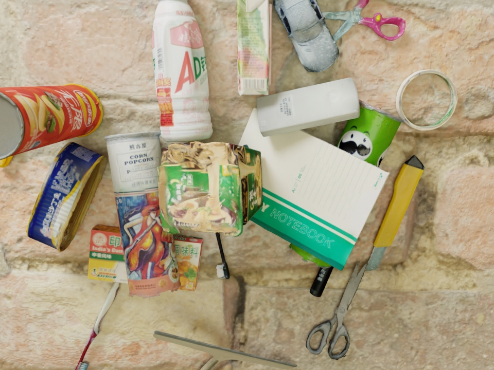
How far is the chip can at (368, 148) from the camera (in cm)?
66.6
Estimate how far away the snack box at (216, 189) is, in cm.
61.8
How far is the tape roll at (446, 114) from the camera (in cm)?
67.1
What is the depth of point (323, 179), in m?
0.639
